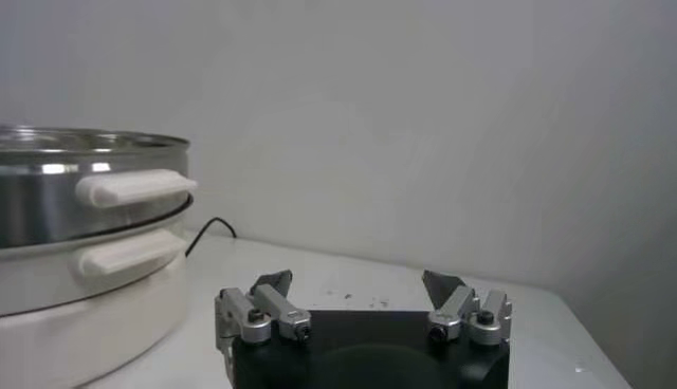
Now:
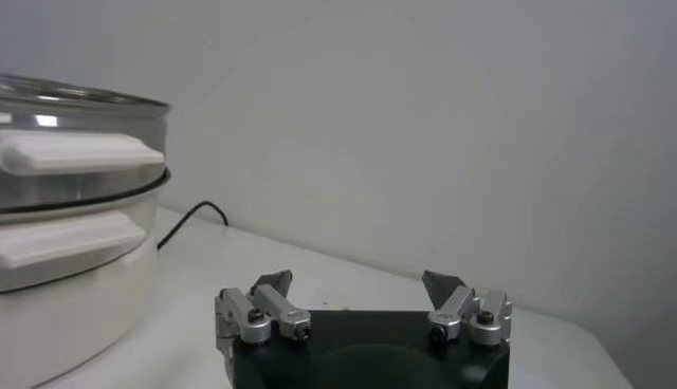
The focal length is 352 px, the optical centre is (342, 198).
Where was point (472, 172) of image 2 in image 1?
[446, 171]
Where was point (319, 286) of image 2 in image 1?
[324, 282]
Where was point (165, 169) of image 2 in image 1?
[188, 194]
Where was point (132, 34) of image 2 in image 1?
[136, 74]
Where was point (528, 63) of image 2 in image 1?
[483, 76]
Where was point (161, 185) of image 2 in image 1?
[189, 206]
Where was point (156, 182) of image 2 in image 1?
[184, 204]
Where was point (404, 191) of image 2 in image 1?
[390, 193]
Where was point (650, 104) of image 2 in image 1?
[585, 102]
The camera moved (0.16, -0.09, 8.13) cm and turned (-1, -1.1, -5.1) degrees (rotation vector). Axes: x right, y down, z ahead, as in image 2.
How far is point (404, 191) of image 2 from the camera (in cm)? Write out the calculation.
Match in image 1: (390, 193)
Lens distortion: small
With the camera's turn undone = (390, 193) rotated by (1, 1.1, 5.1) degrees = (397, 191)
Disparity in x = 397 − 404 = -7 px, too small to triangulate
Estimated depth ≈ 56.8 cm
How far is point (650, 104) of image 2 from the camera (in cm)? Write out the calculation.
Match in image 1: (585, 102)
Lens distortion: small
With the camera's turn undone = (585, 102) rotated by (1, 1.1, 5.1) degrees = (604, 117)
Disparity in x = 604 − 650 = -46 px
Pixels from centre = 604 − 342 = 262 px
Depth = (focal length × move right − pixels from centre × move ahead) ÷ disparity = (352 × 0.16 − 262 × 8.13) ÷ (-46) = (56.32 − 2130.06) ÷ (-46) = -2073.74 ÷ (-46) = 45.1 cm
